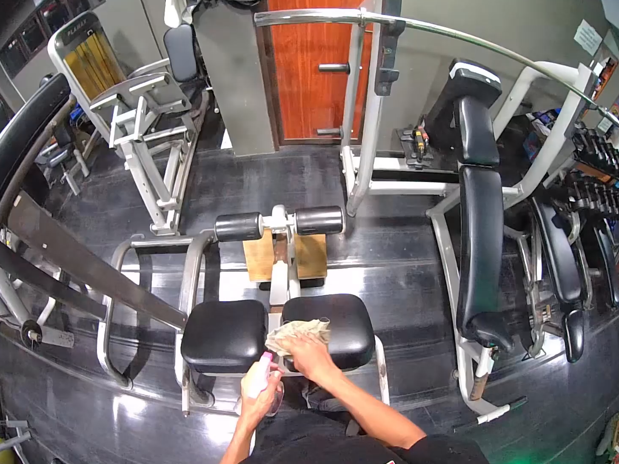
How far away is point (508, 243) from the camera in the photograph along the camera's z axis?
1511 mm

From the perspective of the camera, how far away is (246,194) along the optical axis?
172.9cm

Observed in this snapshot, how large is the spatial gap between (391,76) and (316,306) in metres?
0.73

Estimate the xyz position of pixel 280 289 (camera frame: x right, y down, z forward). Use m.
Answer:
(-0.103, 0.204, 0.918)

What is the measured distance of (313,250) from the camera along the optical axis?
1363 millimetres

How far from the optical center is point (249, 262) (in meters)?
1.38

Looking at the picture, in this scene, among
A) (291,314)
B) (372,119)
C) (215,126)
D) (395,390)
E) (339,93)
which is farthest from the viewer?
(215,126)

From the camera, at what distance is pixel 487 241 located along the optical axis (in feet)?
3.46

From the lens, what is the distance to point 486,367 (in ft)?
3.17

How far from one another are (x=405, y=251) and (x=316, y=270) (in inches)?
23.57

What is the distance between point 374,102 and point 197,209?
138.5 cm

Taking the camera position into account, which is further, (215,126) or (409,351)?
(215,126)

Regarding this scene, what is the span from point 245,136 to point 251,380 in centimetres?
166.4

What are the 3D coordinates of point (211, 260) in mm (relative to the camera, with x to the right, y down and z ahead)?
(-607, 169, 1532)

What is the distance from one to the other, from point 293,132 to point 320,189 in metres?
0.50

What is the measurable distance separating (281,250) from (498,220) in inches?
41.70

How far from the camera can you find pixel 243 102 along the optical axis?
1487mm

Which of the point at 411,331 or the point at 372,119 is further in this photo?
the point at 411,331

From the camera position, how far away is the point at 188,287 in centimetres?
127.6

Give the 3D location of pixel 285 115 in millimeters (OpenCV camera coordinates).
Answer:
(-163, -813, 1679)

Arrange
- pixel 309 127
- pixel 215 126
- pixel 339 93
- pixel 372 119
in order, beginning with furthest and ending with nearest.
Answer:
1. pixel 215 126
2. pixel 309 127
3. pixel 339 93
4. pixel 372 119

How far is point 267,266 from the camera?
1358mm

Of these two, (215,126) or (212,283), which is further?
(215,126)
